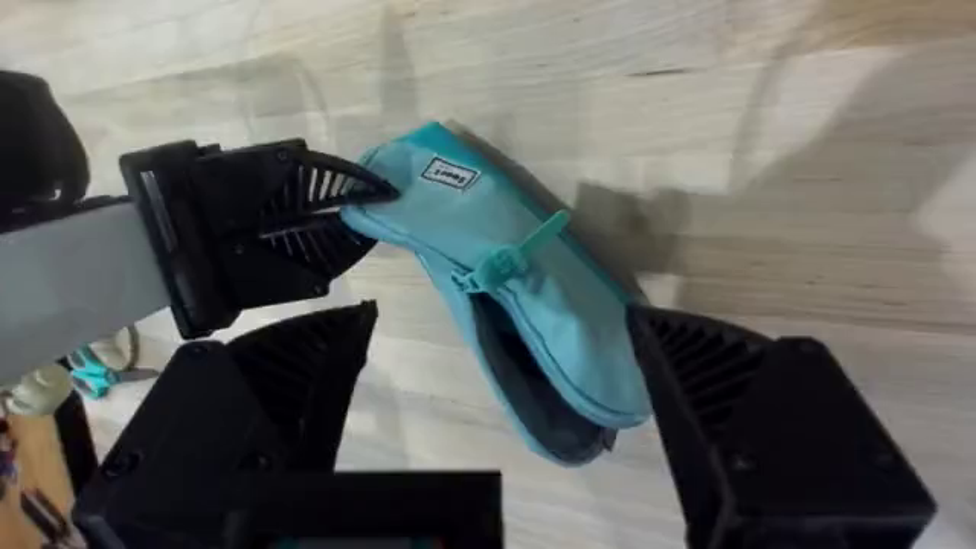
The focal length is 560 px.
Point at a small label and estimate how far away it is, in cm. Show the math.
Position in the image: (449, 174)
Edges: (427, 166), (473, 182)
Size in pixels = √((473 − 427)² + (182 − 166)²) = 49 px
Actual size ≈ 3.1 cm
Distance from the camera = focal length × actual size / size in pixels = 560 × 3.1 / 49 = 35.4 cm
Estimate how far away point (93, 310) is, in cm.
25.1
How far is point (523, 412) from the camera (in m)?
0.300
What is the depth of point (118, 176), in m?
0.600
